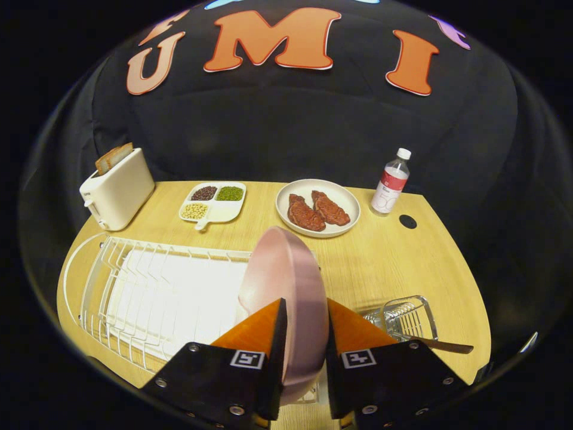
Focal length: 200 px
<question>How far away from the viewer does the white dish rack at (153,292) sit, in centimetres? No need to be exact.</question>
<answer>25cm</answer>
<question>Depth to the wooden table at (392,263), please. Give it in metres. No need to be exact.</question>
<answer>0.33m</answer>
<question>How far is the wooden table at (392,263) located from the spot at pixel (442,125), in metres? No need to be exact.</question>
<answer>0.52m</answer>
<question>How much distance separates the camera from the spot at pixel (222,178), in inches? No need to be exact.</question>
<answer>25in</answer>
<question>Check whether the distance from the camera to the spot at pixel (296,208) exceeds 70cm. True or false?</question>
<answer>False</answer>
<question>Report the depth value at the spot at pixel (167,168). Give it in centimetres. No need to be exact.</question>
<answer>62cm</answer>
